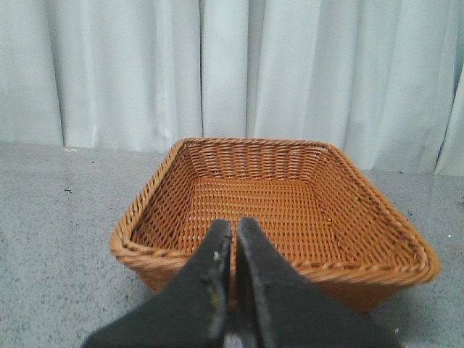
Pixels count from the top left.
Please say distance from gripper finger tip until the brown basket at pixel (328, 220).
12.8 in
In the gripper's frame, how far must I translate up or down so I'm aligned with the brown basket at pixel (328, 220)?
down 5.6 in
